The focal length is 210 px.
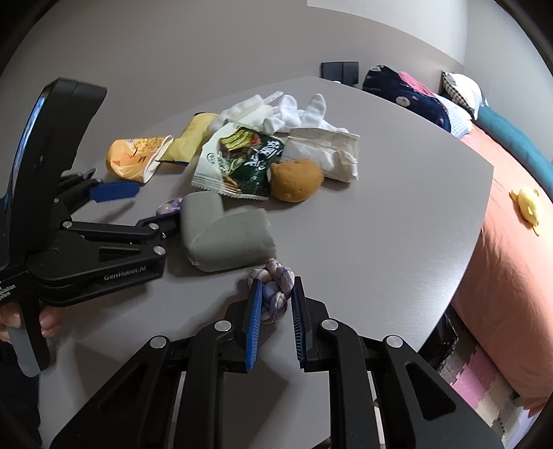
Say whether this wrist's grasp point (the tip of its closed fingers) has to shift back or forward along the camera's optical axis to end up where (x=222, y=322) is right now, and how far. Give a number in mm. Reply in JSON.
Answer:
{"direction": "back", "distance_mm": 51}

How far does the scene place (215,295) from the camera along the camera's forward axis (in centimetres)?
13.7

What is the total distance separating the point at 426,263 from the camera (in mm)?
136

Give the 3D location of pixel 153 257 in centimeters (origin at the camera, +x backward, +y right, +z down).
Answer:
(-10.6, -7.0, 1.4)

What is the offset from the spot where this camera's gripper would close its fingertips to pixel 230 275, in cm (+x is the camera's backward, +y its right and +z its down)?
(-1.6, -3.3, -0.6)

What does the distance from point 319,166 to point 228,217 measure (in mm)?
101

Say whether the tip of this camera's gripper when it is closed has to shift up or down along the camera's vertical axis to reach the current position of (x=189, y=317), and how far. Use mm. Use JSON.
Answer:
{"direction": "down", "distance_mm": 22}

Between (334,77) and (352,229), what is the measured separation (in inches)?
22.66

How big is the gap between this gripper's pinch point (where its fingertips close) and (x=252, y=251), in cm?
3.0

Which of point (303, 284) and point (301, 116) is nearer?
point (303, 284)

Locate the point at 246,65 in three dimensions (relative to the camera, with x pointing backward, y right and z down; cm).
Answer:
(-35.7, -6.5, -36.7)

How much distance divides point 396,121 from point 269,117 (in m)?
0.216

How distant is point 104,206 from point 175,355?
25.0cm

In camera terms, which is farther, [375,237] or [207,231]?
[375,237]

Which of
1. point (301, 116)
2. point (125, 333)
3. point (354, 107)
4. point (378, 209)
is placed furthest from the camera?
point (354, 107)

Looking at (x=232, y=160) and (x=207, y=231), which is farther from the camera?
(x=232, y=160)

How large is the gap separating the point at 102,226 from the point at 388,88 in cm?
70.0

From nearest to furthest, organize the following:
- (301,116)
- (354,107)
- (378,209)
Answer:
1. (378,209)
2. (301,116)
3. (354,107)

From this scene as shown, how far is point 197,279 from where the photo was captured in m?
0.145

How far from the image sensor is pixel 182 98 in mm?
334

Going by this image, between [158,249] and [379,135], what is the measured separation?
0.947ft

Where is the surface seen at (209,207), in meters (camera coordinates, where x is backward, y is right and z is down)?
(-0.146, -0.048, -0.018)

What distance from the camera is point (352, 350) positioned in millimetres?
62

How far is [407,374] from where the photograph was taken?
0.154 ft

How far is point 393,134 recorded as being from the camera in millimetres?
249

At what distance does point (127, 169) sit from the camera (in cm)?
21.6

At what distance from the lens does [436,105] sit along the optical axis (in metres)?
0.387
